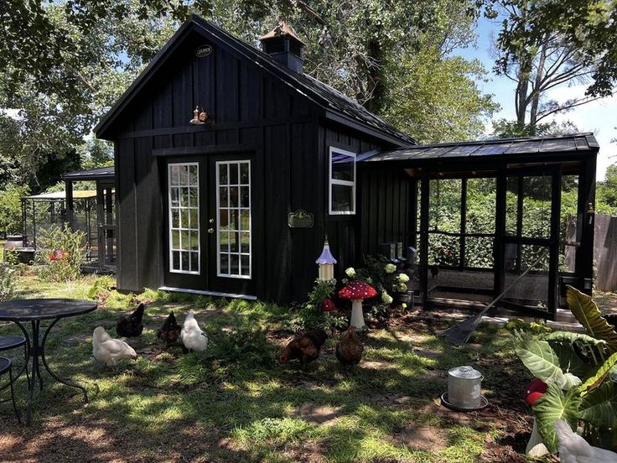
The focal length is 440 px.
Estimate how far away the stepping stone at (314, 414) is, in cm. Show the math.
Edge pixels: (294, 409), (339, 417)
Actual size ≈ 34.2 cm
Size in the image = √((339 - 294)² + (417 - 409)²) = 46 px
Distance from the camera = focal length · actual size / size in the image = 440 · 34.2 / 46 = 327.1 cm
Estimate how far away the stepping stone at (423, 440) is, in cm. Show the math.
Edge pixels: (393, 439), (446, 439)
Actual size ≈ 35.1 cm
Size in the image = 446 - 393 = 53 px
Distance from the camera = focal length · actual size / size in the image = 440 · 35.1 / 53 = 291.4 cm
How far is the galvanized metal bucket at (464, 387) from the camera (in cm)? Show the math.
Edge pixels: (464, 365), (465, 408)
Actual size ≈ 32.6 cm
Size in the image = √((465 - 464)² + (408 - 365)²) = 43 px
Distance from the camera = focal length · actual size / size in the image = 440 · 32.6 / 43 = 333.6 cm
